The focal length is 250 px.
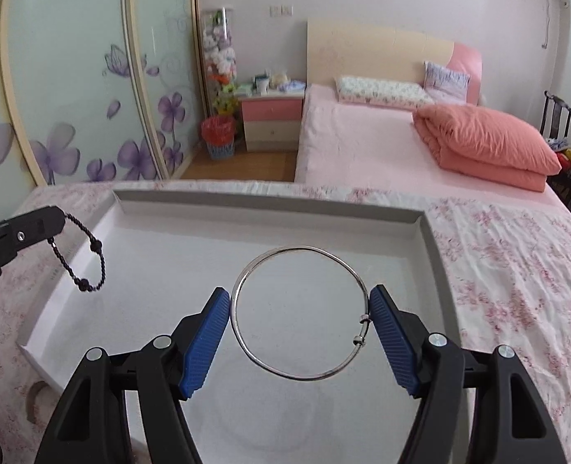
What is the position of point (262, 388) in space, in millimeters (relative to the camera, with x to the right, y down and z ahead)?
(-16, 97, 136)

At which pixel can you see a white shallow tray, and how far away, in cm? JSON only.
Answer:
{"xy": [268, 201], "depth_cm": 22.2}

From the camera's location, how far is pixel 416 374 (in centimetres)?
6.1

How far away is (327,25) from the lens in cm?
139.9

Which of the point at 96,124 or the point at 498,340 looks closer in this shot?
the point at 498,340

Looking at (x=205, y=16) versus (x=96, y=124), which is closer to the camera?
(x=96, y=124)

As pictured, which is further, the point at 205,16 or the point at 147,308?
the point at 205,16

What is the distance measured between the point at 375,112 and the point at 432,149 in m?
0.486

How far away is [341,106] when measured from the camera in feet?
4.534

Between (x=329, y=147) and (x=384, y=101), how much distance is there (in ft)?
2.392

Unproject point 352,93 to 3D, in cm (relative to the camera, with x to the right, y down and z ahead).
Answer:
(41.0, -86.7, 137.9)

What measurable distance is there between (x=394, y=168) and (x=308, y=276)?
84.0 cm

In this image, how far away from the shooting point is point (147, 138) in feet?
4.278

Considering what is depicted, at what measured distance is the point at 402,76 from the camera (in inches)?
61.19

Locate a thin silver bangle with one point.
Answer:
(260, 259)

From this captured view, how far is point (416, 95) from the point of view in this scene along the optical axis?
4.430ft

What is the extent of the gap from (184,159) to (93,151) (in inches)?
35.64

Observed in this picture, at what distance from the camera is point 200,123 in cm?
193.8

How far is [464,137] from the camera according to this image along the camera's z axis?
0.744 metres

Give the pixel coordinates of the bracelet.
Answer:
(91, 263)
